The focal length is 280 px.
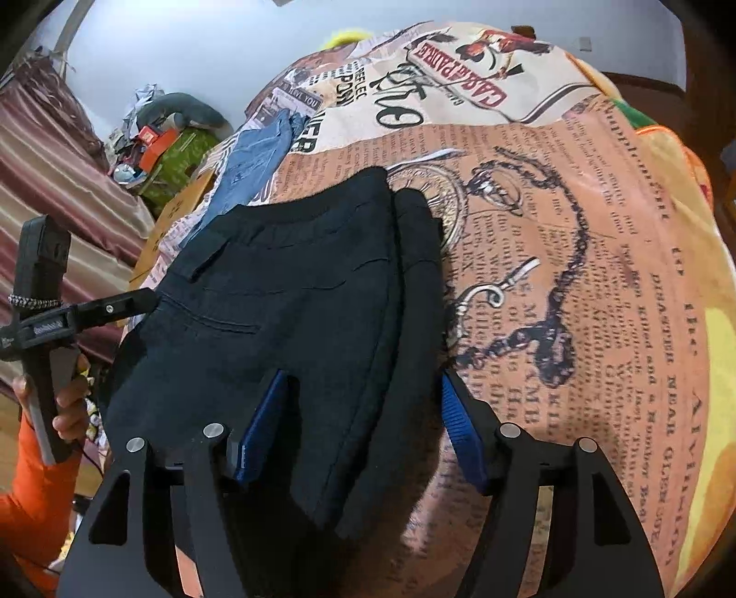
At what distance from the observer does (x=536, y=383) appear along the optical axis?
10.6 centimetres

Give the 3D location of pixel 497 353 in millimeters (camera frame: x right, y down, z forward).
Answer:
(64, 22, 120)

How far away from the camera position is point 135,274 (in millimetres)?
710

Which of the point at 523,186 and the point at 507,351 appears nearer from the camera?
the point at 507,351

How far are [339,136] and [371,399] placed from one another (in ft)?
1.056

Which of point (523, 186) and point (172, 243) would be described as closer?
point (523, 186)

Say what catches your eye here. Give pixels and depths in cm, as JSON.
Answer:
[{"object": "pants", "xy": [295, 313], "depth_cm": 14.1}]

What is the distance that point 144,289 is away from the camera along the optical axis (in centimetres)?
16.3

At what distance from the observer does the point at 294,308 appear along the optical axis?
143 millimetres

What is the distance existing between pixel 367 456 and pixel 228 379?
81mm

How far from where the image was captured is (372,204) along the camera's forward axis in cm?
15.8

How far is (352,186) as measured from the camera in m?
0.178

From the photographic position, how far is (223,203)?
1.489 feet

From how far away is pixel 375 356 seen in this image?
0.114m

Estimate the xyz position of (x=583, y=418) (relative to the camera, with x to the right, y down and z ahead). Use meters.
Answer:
(0.108, 0.054, 0.097)

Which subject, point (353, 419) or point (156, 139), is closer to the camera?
point (353, 419)

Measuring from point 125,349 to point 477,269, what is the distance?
0.815 ft

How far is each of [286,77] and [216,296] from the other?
0.693 m
